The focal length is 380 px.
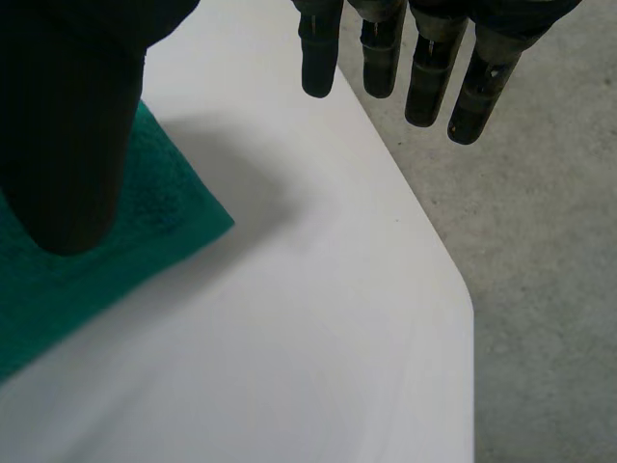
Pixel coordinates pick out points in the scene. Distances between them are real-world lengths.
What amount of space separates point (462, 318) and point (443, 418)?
183 millimetres

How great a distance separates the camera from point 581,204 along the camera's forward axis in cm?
47.0

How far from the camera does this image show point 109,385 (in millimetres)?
127

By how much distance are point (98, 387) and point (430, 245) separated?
43.3 centimetres

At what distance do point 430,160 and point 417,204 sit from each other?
63 millimetres

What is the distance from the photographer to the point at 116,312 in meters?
0.138

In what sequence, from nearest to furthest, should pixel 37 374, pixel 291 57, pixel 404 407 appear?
pixel 37 374 → pixel 404 407 → pixel 291 57

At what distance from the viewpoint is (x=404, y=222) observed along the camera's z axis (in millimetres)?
444

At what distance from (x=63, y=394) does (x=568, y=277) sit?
22.99 inches

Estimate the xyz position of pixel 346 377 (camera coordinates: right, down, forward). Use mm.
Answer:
(25, 90, 227)

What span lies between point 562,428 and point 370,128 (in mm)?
566

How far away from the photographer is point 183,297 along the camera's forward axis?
162 millimetres

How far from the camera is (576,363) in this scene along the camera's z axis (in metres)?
0.551

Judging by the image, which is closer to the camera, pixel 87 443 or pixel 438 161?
pixel 87 443

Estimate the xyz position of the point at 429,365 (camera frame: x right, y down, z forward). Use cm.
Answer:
(11.0, 12.1, 33.4)

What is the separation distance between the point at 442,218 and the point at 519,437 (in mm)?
417

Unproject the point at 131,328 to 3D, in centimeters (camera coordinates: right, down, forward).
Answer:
(-6.4, 3.7, 14.0)

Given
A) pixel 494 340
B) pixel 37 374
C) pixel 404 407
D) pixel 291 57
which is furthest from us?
pixel 494 340

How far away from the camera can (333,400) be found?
209 mm

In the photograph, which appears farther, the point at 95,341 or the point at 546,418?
the point at 546,418

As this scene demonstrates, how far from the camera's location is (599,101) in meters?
0.424

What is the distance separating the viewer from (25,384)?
11.0cm
